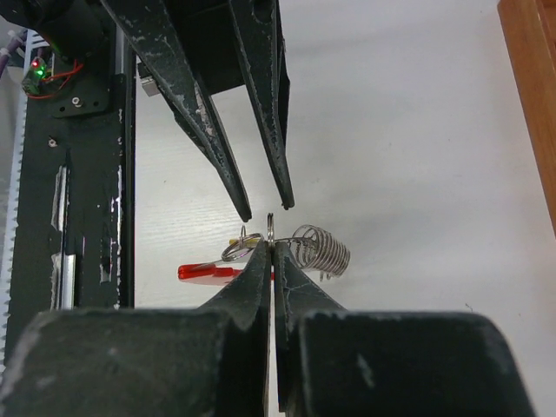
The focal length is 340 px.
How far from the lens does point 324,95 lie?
359 millimetres

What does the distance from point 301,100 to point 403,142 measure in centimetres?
11.5

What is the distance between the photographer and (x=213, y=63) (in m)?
0.167

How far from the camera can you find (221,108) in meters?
0.367

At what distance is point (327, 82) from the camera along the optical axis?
14.27 inches

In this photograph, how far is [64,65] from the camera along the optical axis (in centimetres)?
38.6

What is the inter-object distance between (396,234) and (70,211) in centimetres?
32.9

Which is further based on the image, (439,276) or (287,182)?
(439,276)

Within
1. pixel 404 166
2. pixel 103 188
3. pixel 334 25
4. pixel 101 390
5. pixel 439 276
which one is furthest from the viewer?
pixel 334 25

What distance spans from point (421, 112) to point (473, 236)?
13.3 cm

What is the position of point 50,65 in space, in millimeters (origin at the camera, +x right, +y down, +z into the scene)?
(-264, -168, 391)

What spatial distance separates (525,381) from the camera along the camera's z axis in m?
0.275

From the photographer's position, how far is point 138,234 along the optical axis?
340mm

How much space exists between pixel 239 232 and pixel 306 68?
193mm

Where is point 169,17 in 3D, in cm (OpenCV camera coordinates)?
(-3.9, -6.8, 12.0)

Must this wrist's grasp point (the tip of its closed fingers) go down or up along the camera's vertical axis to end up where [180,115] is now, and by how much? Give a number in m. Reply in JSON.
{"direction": "up", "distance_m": 0.062}

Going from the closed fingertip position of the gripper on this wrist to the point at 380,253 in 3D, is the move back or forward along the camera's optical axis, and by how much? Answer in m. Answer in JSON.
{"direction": "forward", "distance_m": 0.163}

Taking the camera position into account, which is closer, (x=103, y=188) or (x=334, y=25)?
(x=103, y=188)

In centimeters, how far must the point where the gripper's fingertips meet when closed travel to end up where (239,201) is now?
2.5

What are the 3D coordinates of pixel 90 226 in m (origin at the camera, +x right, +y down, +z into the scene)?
(-0.191, 0.017, 0.344)

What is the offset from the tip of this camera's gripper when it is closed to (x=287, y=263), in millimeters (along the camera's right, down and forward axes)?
(5, 1, -37)

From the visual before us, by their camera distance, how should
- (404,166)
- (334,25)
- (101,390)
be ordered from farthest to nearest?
(334,25)
(404,166)
(101,390)

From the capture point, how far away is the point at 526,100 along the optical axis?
32.7 centimetres

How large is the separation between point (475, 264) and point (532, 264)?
49 mm

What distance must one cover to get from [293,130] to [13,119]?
1.071 feet

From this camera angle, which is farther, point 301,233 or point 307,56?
point 307,56

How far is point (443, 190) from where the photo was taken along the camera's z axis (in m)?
0.322
